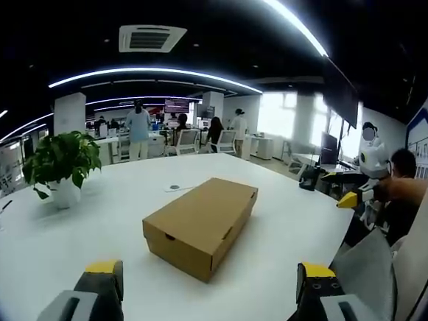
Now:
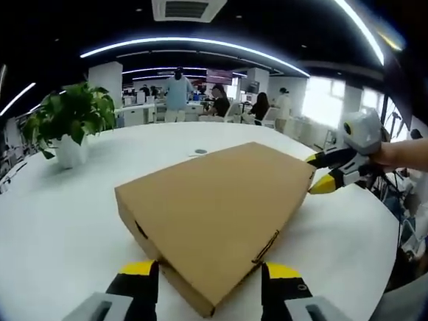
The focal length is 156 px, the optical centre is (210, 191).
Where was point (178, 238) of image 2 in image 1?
[189, 235]
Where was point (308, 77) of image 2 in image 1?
[261, 94]
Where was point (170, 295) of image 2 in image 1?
[183, 276]
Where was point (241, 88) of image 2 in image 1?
[197, 114]
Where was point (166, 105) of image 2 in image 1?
[129, 139]
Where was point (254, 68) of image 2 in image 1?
[209, 92]
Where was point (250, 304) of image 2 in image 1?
[229, 272]
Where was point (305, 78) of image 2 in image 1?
[258, 95]
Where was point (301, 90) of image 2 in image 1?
[255, 107]
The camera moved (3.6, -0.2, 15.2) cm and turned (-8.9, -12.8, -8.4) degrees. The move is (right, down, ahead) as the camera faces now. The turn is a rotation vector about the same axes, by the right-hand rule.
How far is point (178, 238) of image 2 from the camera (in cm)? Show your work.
In image 1: (189, 235)
Lens distortion: small
Without the rotation = (189, 235) rotated by (8.9, 12.8, 8.4) degrees = (220, 209)
Parallax in x = 220 - 178 = 42 px
Pixels from centre = 220 - 210 = 10 px
Depth = (focal length × move right - pixels from centre × move ahead) / parallax = (156 × 3.6 - 10 × 15.2) / 42 = (561.6 - 152) / 42 = 409.6 / 42 = 9.8 cm
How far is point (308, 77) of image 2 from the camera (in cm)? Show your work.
In image 1: (261, 94)
Lens distortion: too large to triangulate
Depth ≈ 315.8 cm
